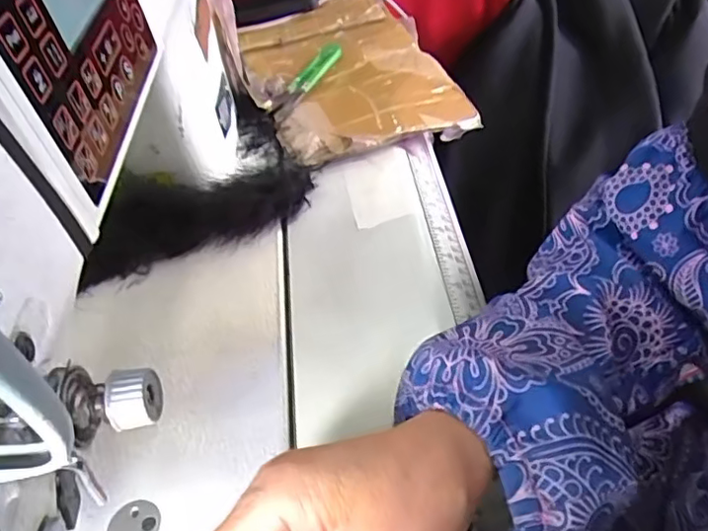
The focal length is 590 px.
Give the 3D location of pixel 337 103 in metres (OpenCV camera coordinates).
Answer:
(-0.014, -0.133, 0.488)

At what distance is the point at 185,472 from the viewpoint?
0.289 meters

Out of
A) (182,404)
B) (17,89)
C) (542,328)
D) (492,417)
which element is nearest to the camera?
(17,89)

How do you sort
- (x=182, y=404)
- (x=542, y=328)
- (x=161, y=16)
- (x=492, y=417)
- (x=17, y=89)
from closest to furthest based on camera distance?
(x=17, y=89) < (x=492, y=417) < (x=542, y=328) < (x=182, y=404) < (x=161, y=16)

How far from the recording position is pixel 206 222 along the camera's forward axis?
385mm

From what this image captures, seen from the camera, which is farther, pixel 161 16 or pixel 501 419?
pixel 161 16

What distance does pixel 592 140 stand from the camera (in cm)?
67.4

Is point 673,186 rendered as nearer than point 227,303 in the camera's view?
Yes

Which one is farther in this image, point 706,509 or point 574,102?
point 574,102

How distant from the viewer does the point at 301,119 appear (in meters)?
0.466

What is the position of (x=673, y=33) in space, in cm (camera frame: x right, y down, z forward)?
(38.2, -27.8, 70.1)

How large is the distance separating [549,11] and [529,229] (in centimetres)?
26.6

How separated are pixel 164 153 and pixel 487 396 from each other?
257 millimetres

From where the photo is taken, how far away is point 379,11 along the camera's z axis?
1.923 feet

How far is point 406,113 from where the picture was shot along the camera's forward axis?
1.521ft

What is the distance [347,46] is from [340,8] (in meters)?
0.070

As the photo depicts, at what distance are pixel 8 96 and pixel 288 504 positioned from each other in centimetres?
15.0

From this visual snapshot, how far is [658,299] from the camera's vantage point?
28.2 centimetres

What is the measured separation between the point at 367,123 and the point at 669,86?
419 millimetres

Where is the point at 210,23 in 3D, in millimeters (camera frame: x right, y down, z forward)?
(-103, -174, 428)

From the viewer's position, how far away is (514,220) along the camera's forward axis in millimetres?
661

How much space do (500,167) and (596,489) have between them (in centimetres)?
50.5

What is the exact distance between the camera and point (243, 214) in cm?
39.0
